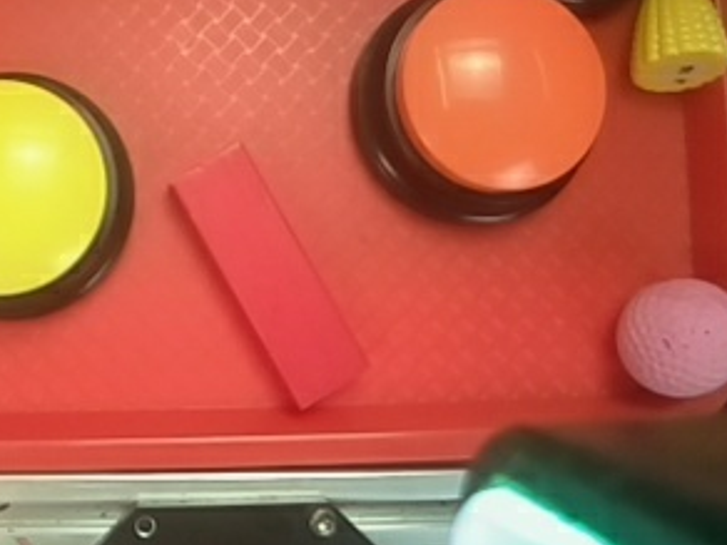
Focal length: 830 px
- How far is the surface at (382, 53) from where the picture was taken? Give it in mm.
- 301 mm
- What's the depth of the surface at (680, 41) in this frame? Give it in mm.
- 341 mm
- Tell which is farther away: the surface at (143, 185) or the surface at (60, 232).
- the surface at (143, 185)
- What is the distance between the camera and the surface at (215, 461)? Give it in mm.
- 285 mm
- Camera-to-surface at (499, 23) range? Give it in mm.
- 297 mm
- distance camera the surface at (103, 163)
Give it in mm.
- 259 mm
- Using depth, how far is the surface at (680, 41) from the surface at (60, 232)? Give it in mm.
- 245 mm
